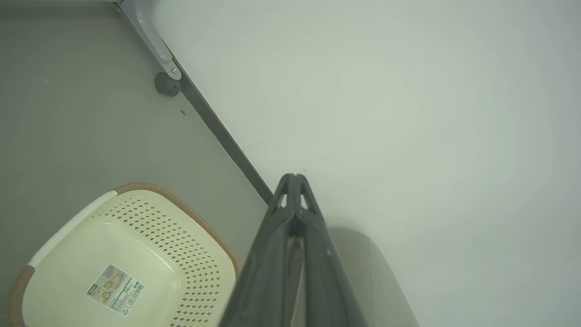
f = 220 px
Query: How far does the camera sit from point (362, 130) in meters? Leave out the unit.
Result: 0.619
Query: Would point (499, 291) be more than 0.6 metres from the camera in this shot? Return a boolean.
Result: True
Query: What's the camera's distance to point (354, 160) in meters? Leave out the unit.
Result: 0.677
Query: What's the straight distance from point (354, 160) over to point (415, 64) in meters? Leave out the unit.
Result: 0.292
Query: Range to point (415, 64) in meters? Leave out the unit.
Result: 0.500
